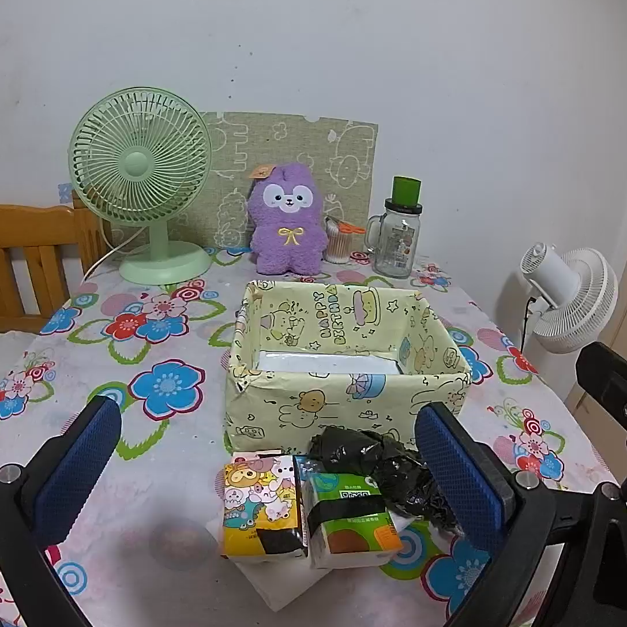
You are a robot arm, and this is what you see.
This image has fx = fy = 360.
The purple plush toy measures 12 centimetres across.
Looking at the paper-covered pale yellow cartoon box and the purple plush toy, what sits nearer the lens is the paper-covered pale yellow cartoon box.
